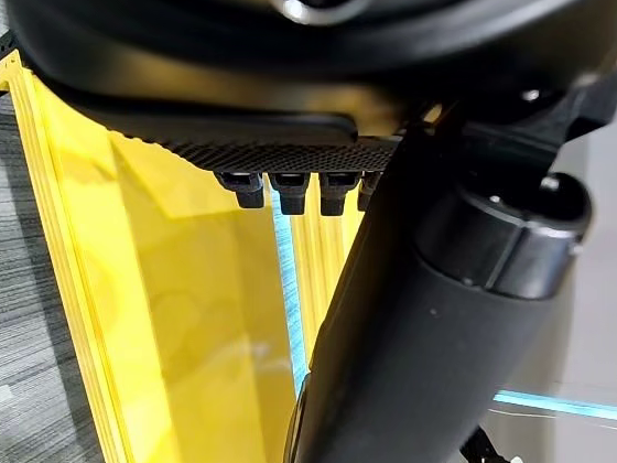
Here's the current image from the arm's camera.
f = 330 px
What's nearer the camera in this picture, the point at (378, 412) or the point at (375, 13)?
the point at (375, 13)

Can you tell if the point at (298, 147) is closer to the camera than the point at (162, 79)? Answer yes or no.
no

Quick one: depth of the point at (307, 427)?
around 2.9 in

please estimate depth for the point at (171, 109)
around 2.2 in

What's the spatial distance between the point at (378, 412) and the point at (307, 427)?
around 0.9 in

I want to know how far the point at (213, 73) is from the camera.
around 1.8 in

